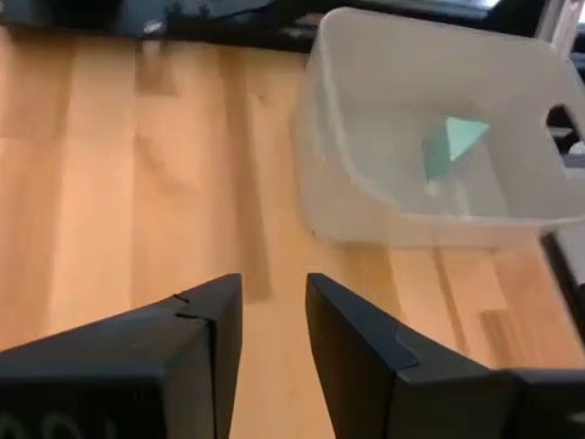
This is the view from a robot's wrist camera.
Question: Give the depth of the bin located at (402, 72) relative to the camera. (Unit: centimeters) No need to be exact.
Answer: roughly 30 cm

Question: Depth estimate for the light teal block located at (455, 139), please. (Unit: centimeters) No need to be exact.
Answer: roughly 29 cm

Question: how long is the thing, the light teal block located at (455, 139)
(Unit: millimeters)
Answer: roughly 47 mm

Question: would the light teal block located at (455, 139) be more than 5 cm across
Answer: no

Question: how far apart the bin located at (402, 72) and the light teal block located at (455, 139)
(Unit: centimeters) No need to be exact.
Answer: roughly 6 cm

